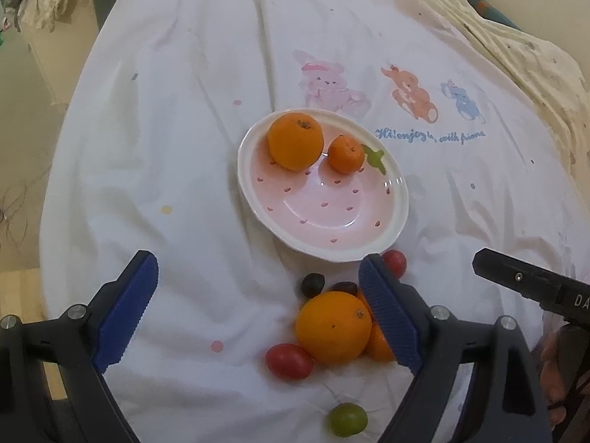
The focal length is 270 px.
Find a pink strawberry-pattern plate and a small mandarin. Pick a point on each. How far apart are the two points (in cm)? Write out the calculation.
Pink strawberry-pattern plate: pixel (344, 207), depth ≈ 29.2 cm
Small mandarin: pixel (346, 153), depth ≈ 29.8 cm
Difference in the image plane ≈ 6.0 cm
Depth difference = 29.8 − 29.2 = 0.6 cm
Total distance = √(difference in the image plane² + depth difference²) = √(6.0² + 0.6²) = 6.0 cm
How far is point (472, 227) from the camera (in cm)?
28.7
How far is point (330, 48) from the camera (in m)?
0.457
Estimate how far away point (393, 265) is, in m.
0.238
